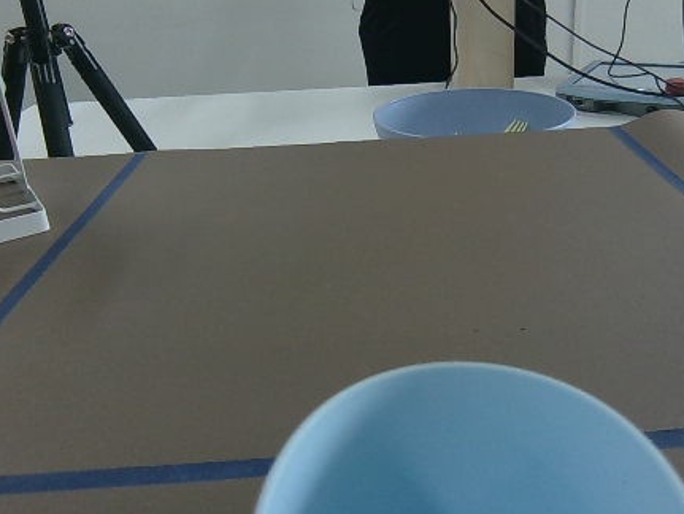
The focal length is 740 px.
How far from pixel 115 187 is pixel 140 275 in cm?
15.9

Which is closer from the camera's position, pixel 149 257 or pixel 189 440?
pixel 189 440

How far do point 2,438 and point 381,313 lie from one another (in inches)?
6.64

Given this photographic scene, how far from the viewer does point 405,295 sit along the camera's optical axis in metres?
0.374

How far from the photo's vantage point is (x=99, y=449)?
11.26 inches

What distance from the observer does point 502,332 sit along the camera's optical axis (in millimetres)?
335

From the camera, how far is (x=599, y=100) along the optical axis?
40.19 inches

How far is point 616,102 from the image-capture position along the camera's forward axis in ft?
3.272

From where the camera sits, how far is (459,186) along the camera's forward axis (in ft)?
1.671

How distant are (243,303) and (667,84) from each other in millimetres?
811

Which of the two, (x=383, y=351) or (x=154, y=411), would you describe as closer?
(x=154, y=411)

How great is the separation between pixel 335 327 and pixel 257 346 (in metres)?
0.037

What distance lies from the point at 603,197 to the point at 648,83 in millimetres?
657

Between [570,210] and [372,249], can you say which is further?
[570,210]

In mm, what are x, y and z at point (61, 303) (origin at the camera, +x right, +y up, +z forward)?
(-145, -24, 397)

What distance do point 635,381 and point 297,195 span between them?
0.285 metres

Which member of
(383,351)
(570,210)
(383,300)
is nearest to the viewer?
(383,351)

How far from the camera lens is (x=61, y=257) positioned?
1.476 feet

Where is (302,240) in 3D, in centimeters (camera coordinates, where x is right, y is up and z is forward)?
(-2.4, 1.0, 44.8)

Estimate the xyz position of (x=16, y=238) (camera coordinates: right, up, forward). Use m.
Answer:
(-0.203, 0.012, 0.482)

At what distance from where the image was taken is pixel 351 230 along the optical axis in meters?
0.455

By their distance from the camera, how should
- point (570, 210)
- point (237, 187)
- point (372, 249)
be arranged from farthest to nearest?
point (237, 187) → point (570, 210) → point (372, 249)

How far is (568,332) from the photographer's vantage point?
0.330 meters
